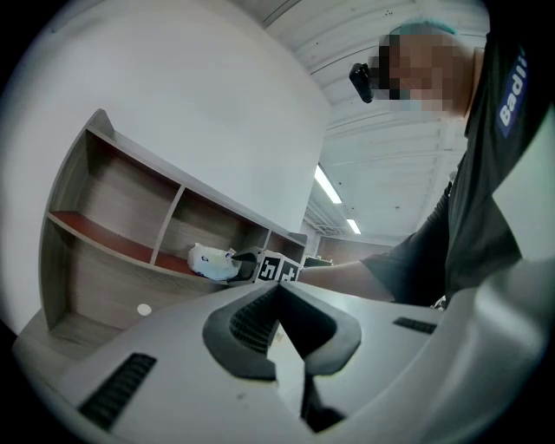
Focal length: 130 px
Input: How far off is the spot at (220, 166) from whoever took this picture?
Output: 45.9 centimeters
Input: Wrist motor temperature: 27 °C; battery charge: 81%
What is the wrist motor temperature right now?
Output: The wrist motor temperature is 27 °C.
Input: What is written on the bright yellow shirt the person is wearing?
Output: The person's shirt is black, not bright yellow, and the part of its lettering in view reads "Badl".
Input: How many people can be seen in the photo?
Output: Just one
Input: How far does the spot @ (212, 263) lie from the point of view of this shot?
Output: 33.9 centimeters
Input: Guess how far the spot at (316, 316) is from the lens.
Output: 6.5 centimeters
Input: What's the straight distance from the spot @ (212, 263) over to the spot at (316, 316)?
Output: 34.9 centimeters
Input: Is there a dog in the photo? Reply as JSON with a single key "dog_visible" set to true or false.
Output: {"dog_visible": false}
